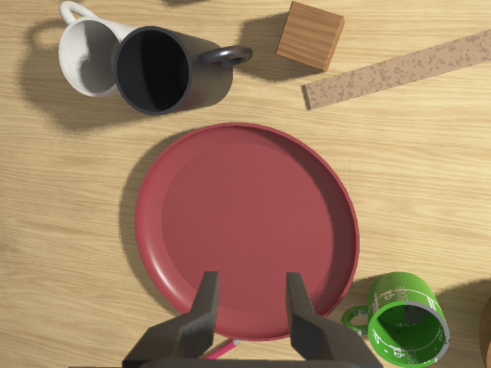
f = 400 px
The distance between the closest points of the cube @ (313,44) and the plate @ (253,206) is 6.7 cm.
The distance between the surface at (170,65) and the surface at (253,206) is 17.6 cm.
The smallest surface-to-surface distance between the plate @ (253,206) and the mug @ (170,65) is 1.9 cm.
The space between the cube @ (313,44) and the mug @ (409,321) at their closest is 22.0 cm.
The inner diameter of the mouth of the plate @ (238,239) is 24.7 cm.
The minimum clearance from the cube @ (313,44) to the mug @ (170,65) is 2.0 cm.
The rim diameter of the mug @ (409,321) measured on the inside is 6.4 cm.
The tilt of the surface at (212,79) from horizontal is 90 deg.
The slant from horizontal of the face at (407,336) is 88 deg.
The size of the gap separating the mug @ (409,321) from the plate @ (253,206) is 1.0 cm.
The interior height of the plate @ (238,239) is 2.1 cm.
